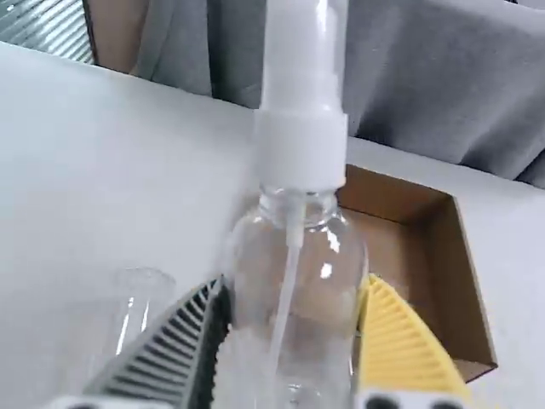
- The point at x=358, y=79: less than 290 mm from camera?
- No
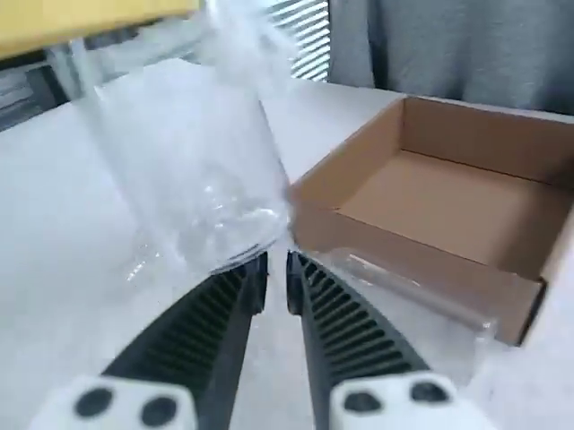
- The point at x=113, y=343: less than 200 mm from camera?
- No
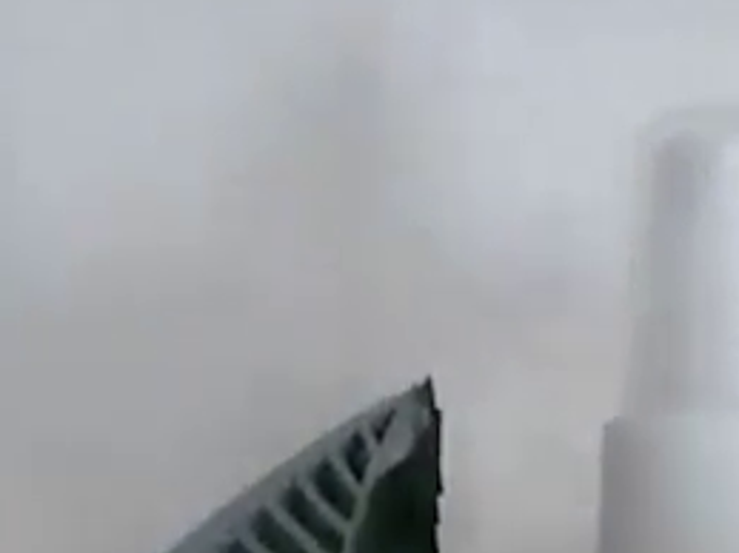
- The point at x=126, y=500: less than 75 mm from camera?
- No
